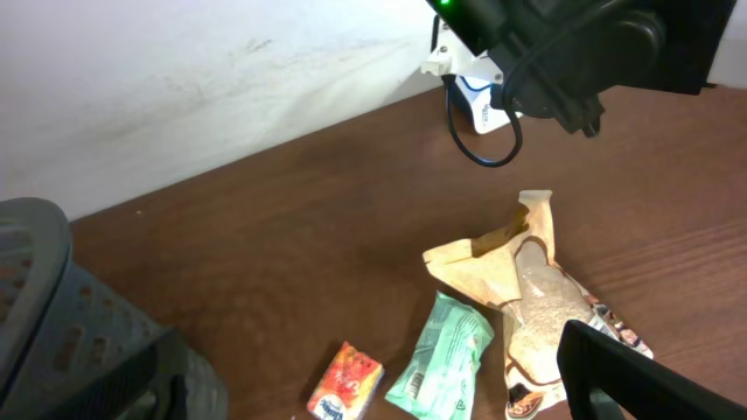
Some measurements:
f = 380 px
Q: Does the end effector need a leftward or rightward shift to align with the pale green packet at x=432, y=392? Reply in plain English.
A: To bring the tool in line with the pale green packet at x=432, y=392, nudge it right.
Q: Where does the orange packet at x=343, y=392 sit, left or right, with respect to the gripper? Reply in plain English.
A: Relative to the gripper, the orange packet at x=343, y=392 is on the left.
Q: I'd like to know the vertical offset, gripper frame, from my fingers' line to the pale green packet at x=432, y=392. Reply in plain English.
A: From the hand camera's perspective, the pale green packet at x=432, y=392 is offset from the gripper centerline by 23.6 cm down.
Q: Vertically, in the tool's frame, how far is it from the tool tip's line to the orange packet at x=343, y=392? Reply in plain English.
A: In the wrist camera image, the vertical offset of the orange packet at x=343, y=392 from the gripper's pointing line is 25.4 cm down.
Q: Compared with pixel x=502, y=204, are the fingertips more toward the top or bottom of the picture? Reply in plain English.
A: The fingertips are closer to the bottom edge than pixel x=502, y=204.
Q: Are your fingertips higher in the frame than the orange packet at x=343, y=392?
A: Yes.
